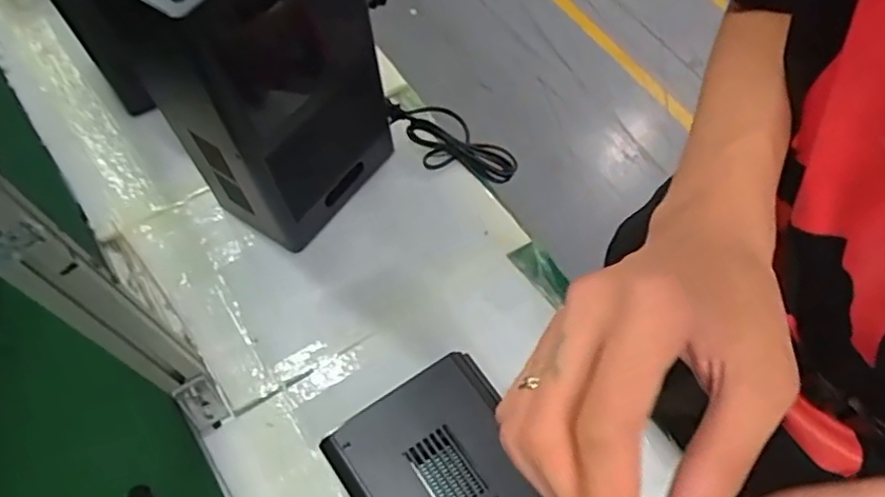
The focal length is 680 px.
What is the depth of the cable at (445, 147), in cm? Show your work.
Edge pixels: (387, 100), (503, 185)
True size ≈ 18.1 cm
Size in pixels = √((503 - 387)² + (185 - 100)²) = 144 px
Depth = focal length · true size / size in pixels = 680 · 18.1 / 144 = 85.5 cm
